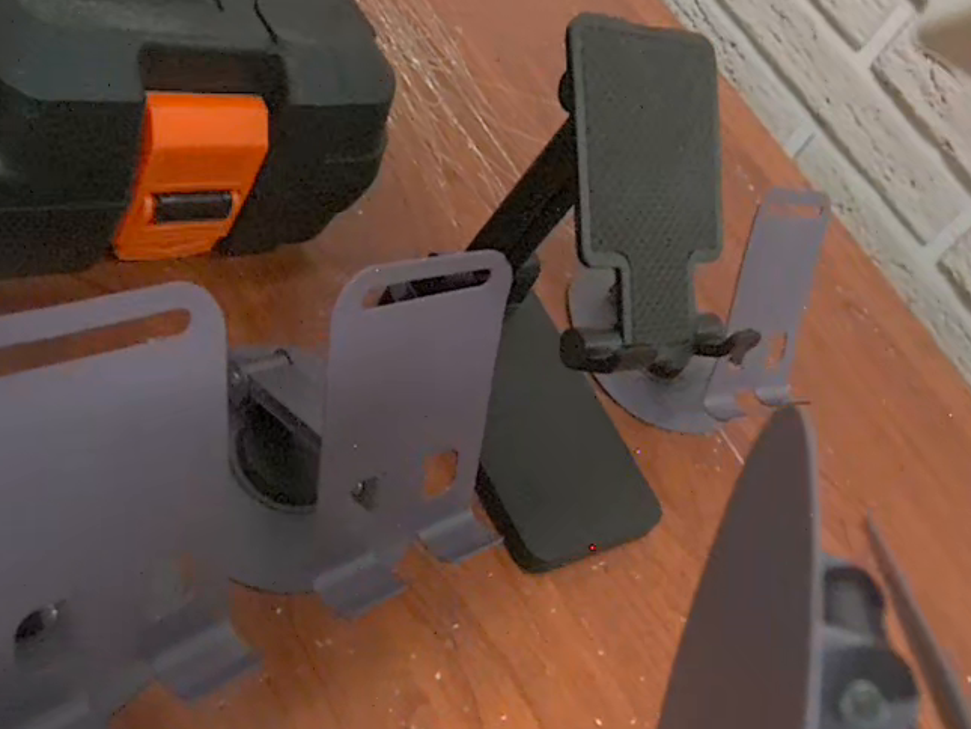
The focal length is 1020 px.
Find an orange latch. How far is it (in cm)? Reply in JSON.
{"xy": [197, 172], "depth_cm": 28.3}
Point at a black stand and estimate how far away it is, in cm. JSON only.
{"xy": [620, 192], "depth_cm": 29.8}
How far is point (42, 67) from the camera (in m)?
0.243
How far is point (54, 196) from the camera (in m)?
0.259
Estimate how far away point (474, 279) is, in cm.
25.8
